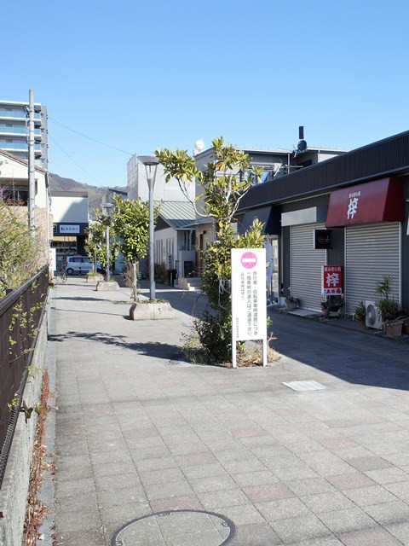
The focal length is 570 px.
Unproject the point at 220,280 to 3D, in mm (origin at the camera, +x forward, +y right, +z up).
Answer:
(10367, 286, -131)

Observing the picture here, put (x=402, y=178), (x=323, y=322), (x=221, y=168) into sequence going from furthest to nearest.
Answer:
1. (x=323, y=322)
2. (x=402, y=178)
3. (x=221, y=168)

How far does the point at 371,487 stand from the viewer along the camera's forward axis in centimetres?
500

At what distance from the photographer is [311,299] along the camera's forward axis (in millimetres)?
19203

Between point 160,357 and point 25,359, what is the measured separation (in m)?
5.53

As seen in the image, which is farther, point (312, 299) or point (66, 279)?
point (66, 279)

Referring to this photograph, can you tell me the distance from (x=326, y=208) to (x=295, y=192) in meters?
1.79

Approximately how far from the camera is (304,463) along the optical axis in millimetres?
5602

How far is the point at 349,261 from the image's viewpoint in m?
16.7

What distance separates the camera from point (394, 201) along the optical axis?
1382 cm

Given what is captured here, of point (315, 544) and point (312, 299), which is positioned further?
point (312, 299)

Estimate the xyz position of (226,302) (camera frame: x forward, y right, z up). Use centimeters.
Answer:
(1041, 40, -54)

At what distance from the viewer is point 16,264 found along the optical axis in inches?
377

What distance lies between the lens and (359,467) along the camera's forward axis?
550 centimetres

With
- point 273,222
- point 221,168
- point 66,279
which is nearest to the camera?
point 221,168

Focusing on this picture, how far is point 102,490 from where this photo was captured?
5.03 meters

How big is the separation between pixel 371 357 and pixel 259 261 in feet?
10.2

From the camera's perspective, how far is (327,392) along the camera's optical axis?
330 inches

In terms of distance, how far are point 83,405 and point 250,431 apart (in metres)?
2.50

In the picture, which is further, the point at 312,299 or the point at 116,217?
the point at 116,217

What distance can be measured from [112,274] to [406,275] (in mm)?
40489

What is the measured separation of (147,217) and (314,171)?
7532 mm

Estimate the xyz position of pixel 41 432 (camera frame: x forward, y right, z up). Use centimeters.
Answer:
(639, -182, -179)
